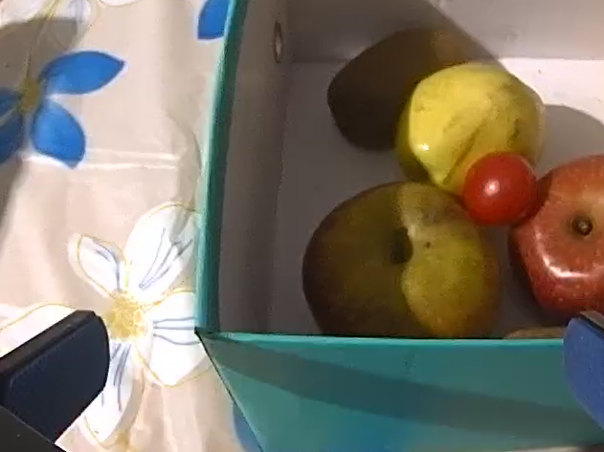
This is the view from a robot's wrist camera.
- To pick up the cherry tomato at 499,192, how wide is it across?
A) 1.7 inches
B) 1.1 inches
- B) 1.1 inches
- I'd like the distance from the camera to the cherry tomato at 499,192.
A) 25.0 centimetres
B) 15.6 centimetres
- A) 25.0 centimetres
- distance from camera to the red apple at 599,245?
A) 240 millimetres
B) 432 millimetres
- A) 240 millimetres
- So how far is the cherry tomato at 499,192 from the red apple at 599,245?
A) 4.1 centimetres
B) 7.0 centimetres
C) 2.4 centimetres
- A) 4.1 centimetres
